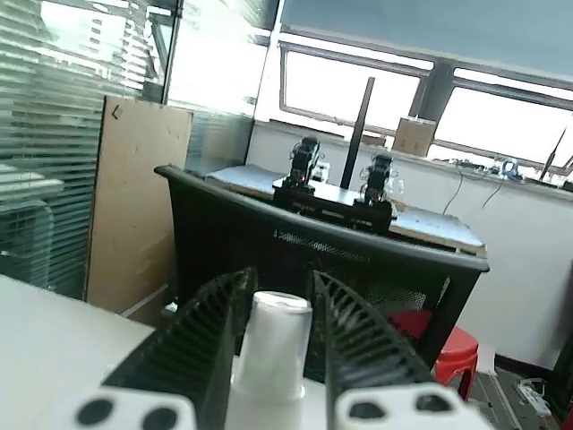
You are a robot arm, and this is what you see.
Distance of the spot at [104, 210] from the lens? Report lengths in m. Approx. 1.20 meters
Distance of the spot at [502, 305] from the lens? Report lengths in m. Approx. 2.09 meters
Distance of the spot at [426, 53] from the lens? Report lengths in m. Approx. 2.05 meters
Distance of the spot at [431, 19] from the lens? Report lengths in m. Approx. 2.01 meters
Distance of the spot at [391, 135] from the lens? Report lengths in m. Approx. 2.28 meters
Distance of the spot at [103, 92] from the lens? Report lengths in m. Approx. 1.10 meters
